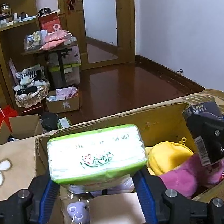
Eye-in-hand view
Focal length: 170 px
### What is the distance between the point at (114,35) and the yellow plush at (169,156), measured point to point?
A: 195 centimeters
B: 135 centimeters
A

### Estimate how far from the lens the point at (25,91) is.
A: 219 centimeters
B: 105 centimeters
B

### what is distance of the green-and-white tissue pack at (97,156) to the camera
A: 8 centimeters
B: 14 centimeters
A

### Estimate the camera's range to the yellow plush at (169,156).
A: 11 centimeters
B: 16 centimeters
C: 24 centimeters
C

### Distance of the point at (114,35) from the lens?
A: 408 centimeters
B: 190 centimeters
B

